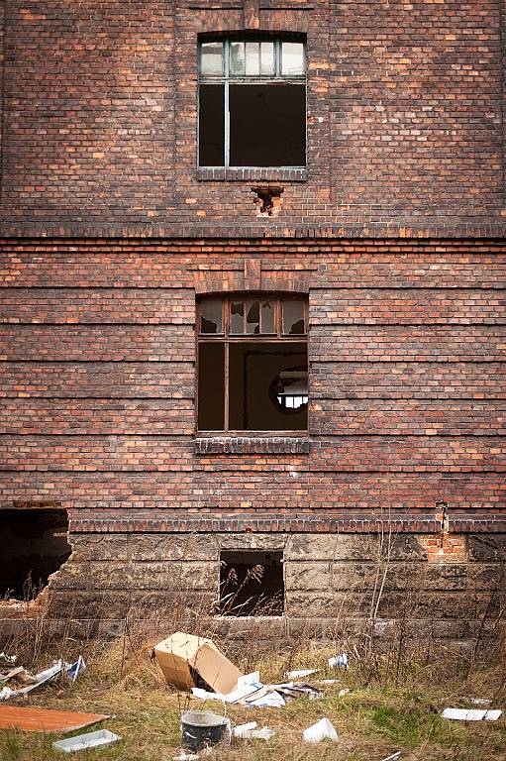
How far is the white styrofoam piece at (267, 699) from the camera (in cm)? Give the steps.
Edges: (247, 703), (285, 701)
Real size ≈ 34.0 cm
Apparent size = sqrt((285 - 247)^2 + (703 - 701)^2) = 38 px
Focal length ≈ 900 px
Distance from the camera = focal length * real size / apparent size = 900 * 34.0 / 38 = 805.3 cm
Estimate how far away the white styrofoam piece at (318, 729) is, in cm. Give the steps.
Edges: (302, 735), (338, 735)
Real size ≈ 28.2 cm
Apparent size = 338 - 302 = 36 px
Distance from the camera = focal length * real size / apparent size = 900 * 28.2 / 36 = 705.0 cm
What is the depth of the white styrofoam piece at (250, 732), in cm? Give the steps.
Edges: (231, 729), (275, 732)
Real size ≈ 34.7 cm
Apparent size = sqrt((275 - 231)^2 + (732 - 729)^2) = 44 px
Distance from the camera = focal length * real size / apparent size = 900 * 34.7 / 44 = 709.8 cm
